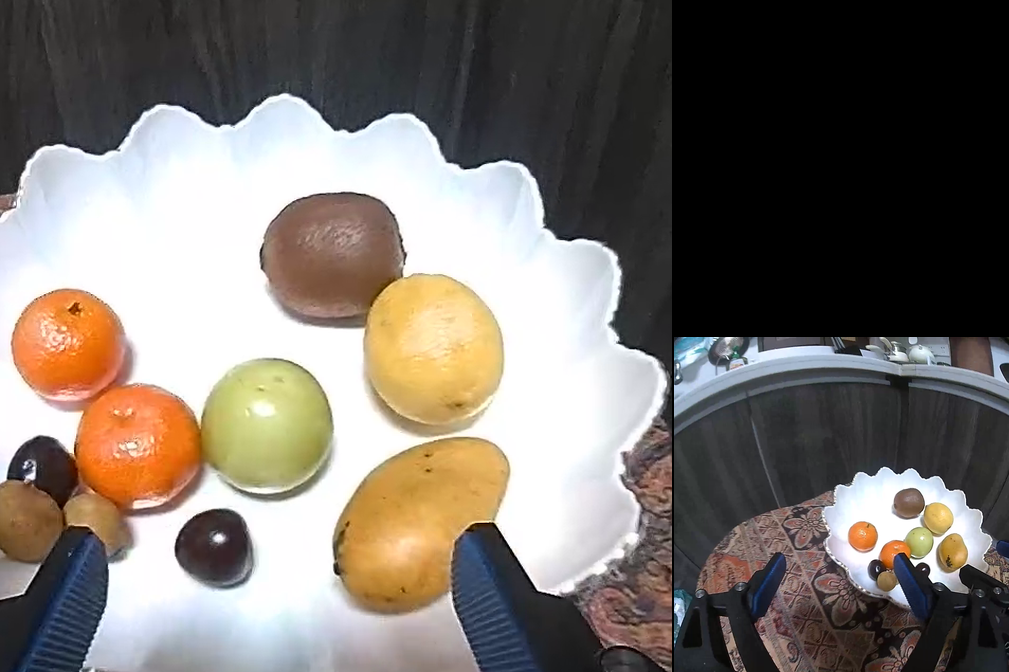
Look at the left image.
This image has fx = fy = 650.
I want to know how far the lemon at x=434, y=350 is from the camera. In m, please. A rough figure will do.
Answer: Around 0.23 metres
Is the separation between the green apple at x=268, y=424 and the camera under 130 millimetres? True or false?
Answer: False
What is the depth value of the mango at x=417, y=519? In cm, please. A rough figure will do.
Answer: Around 19 centimetres
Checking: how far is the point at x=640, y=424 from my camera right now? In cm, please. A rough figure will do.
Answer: Around 20 centimetres
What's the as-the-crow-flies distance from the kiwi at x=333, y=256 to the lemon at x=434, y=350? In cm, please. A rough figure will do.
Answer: Around 6 centimetres
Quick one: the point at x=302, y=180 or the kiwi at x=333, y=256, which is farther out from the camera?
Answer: The point at x=302, y=180
